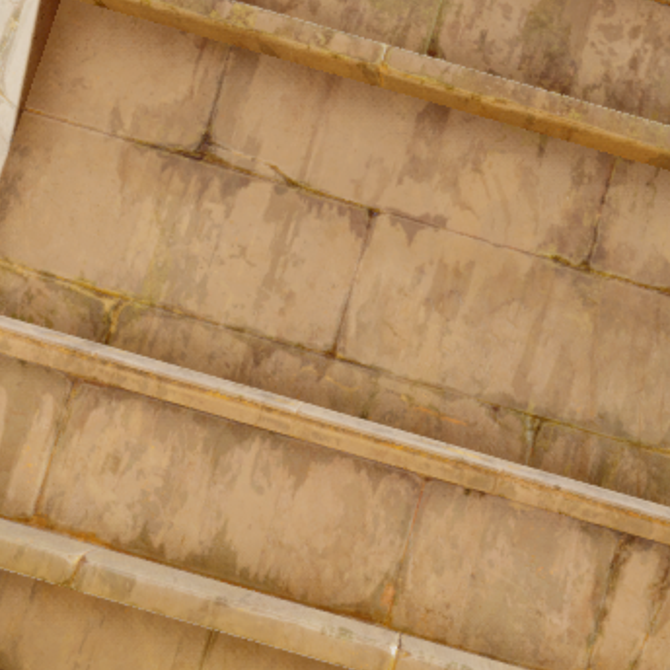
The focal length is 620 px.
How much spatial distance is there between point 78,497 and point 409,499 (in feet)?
3.85

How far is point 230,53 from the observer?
268cm

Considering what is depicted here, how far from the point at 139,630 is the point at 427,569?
3.38 feet

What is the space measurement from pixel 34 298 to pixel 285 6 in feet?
5.08

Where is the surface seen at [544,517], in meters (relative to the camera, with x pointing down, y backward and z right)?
(0.65, -2.11, 0.75)

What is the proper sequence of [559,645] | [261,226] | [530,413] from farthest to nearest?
[261,226] → [530,413] → [559,645]

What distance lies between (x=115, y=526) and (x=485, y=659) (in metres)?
1.38

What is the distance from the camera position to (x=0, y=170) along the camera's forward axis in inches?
107

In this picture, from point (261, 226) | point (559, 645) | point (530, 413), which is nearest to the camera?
point (559, 645)

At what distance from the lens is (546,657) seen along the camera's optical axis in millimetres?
2049

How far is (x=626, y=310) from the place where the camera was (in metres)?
2.37

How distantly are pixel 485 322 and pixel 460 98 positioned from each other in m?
0.88

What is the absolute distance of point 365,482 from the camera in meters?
2.20

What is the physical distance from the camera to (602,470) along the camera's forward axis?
2297 millimetres

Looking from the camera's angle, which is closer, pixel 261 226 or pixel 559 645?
pixel 559 645

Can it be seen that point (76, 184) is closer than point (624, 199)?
No

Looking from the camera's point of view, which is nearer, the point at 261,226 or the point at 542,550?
the point at 542,550

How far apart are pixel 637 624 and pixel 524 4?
8.07 feet

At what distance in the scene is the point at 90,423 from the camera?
2.34 meters

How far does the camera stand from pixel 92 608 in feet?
7.39

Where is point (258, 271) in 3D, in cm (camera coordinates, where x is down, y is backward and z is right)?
(-24, -255, -29)

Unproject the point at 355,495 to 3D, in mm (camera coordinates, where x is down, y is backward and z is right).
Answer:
(579, -2201, 83)

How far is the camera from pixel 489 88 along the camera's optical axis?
7.92 ft
